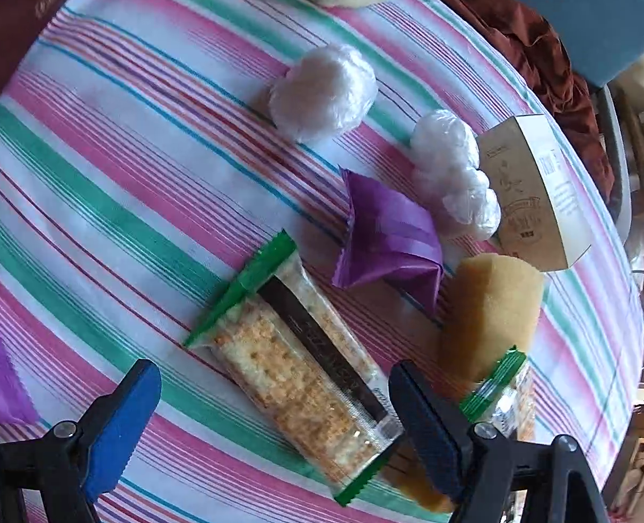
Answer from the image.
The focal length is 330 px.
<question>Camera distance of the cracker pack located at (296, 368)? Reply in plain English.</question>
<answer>Approximately 127 millimetres.</answer>
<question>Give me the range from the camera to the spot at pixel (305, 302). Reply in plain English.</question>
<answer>That's 134 millimetres.</answer>
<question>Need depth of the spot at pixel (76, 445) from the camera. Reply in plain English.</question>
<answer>Maybe 54 millimetres.</answer>
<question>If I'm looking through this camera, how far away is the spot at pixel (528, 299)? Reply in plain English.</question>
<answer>Roughly 160 millimetres.</answer>
